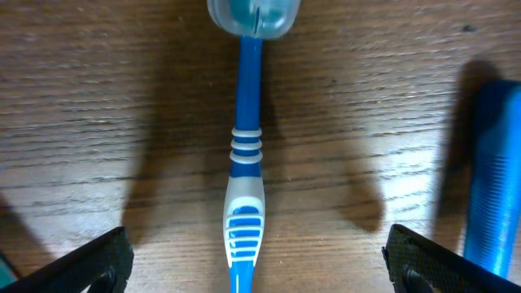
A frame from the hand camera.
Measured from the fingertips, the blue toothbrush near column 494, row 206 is 76 mm away.
